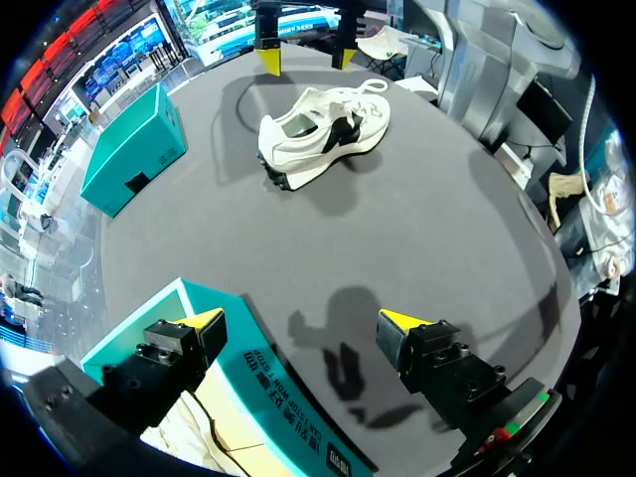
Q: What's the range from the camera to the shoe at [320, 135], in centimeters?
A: 28.4 centimeters.
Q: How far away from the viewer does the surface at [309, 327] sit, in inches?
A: 10.4 inches.
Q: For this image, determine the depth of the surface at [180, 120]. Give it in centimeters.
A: 50.8 centimeters.
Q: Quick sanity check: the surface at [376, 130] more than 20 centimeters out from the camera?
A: Yep.
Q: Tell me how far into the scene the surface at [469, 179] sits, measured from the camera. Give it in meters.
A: 0.321 meters.
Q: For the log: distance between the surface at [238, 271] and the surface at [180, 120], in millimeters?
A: 575 millimeters.
